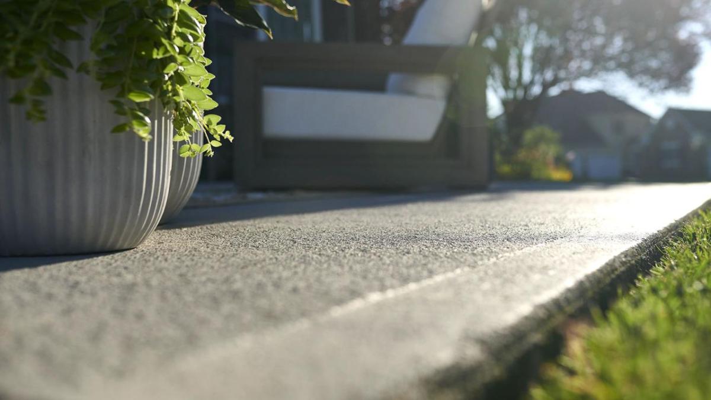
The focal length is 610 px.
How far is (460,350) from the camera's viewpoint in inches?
25.0

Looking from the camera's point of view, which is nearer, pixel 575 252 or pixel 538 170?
pixel 575 252

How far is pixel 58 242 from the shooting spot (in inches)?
50.3

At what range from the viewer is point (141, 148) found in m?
1.27

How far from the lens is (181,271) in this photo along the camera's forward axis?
1.09 metres

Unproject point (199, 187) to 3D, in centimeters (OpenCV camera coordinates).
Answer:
(-132, -11, 518)

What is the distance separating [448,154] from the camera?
4602mm

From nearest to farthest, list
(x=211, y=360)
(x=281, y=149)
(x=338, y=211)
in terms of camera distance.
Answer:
1. (x=211, y=360)
2. (x=338, y=211)
3. (x=281, y=149)

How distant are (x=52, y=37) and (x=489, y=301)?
3.01ft

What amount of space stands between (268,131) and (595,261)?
9.86ft

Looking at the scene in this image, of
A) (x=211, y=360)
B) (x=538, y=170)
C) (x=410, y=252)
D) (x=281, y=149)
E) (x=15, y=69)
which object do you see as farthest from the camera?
(x=538, y=170)

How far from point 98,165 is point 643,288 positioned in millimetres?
1084

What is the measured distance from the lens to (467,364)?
1.99 feet

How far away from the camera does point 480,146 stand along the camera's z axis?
434 centimetres

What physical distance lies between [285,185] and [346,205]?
1.09 meters

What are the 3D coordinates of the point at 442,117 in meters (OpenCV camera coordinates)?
(0.61, -0.58, 4.28)

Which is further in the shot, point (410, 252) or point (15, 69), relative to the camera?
point (410, 252)

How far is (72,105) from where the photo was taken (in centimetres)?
121

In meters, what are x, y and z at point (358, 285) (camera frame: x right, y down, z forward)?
(0.00, 0.13, 0.94)

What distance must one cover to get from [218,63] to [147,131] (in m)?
6.80

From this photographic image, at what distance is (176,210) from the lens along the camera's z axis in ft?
6.29

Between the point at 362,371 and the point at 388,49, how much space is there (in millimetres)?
3597

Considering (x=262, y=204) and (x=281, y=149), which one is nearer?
(x=262, y=204)
